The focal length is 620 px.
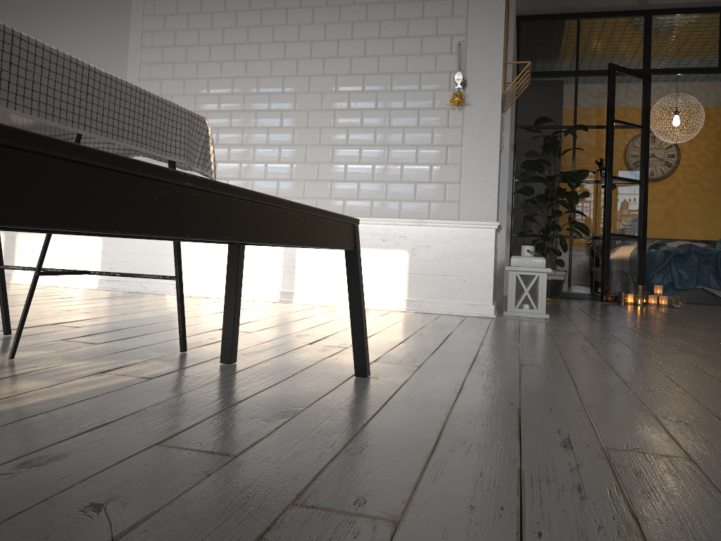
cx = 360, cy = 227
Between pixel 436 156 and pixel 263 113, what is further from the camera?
pixel 263 113

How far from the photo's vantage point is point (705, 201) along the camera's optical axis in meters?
8.58

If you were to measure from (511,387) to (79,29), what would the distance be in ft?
14.5

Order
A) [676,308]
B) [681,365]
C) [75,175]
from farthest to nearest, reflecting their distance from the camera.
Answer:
[676,308]
[681,365]
[75,175]

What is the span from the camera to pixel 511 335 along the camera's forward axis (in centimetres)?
299

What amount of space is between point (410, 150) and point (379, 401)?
2727 mm

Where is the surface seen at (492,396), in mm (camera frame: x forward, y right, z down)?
(1625, 344, 441)

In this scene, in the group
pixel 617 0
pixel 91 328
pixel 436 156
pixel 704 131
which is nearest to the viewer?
pixel 91 328

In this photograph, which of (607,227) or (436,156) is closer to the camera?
(436,156)

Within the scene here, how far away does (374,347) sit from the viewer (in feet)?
7.85

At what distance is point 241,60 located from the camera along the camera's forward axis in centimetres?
439

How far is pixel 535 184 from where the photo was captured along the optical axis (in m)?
6.57

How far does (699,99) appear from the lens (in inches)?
341

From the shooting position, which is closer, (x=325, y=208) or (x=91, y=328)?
(x=91, y=328)

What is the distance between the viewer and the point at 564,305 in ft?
17.6

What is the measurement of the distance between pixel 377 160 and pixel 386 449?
3.08 m

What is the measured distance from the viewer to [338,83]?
13.8 feet

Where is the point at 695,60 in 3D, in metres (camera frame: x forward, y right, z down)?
(6.26, 3.36, -1.68)

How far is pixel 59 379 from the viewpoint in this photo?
159 cm

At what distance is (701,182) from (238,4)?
7037 mm

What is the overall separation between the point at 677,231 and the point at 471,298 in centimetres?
600

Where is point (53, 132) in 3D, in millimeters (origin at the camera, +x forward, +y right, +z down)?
(2243, -1104, -342)

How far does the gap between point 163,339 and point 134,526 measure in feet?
5.34
